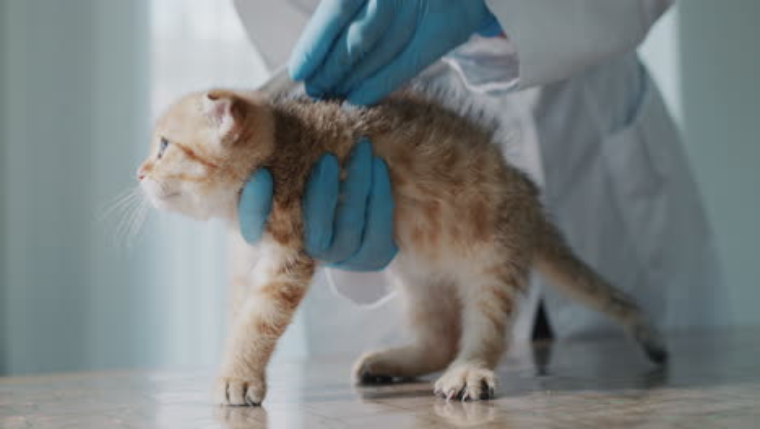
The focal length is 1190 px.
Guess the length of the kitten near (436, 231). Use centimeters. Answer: Roughly 31.0 cm.
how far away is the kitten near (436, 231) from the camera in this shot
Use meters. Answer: Its depth is about 0.677 m.
